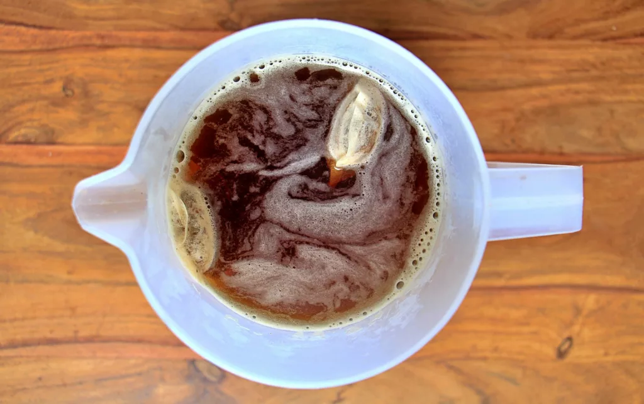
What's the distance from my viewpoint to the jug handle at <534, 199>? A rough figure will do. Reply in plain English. In this image, the depth of the jug handle at <534, 199> is roughly 18 cm.
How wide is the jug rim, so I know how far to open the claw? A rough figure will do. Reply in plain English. The true width of the jug rim is 13 cm.
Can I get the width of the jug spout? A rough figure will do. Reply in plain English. To fit around the jug spout, the fingers should spread 3 cm.
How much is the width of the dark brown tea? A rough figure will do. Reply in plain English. The dark brown tea has a width of 12 cm.
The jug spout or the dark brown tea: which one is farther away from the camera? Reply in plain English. Of the pair the jug spout and the dark brown tea, the one farther out is the dark brown tea.
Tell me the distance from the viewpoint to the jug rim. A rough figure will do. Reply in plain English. The z-distance from the camera to the jug rim is 18 cm.
